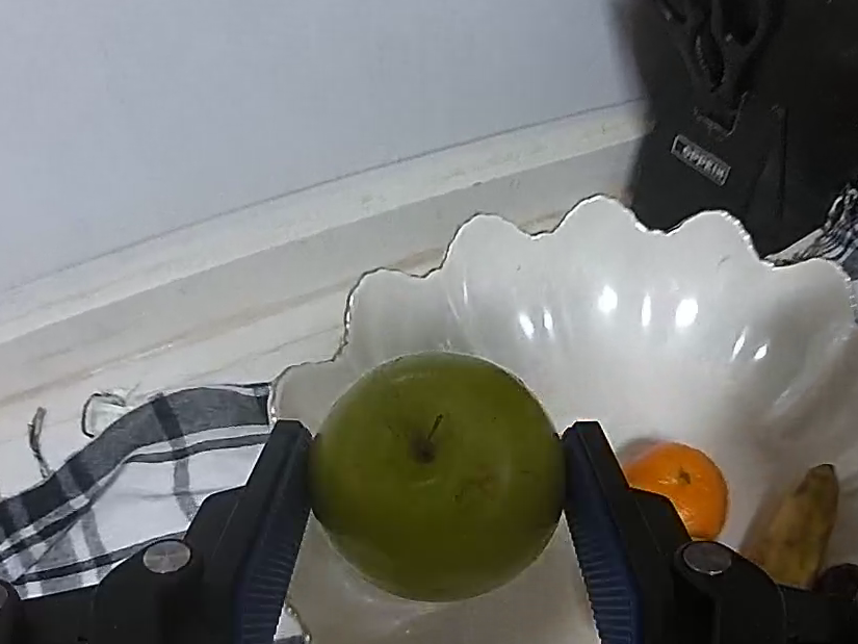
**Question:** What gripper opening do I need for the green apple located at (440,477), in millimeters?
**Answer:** around 44 mm

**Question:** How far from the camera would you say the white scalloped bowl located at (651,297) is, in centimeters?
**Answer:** around 30.4 cm

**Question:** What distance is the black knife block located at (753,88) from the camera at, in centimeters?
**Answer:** around 29.6 cm

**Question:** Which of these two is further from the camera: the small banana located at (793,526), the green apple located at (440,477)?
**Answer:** the small banana

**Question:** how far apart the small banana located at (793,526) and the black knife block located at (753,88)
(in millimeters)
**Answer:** around 216 mm

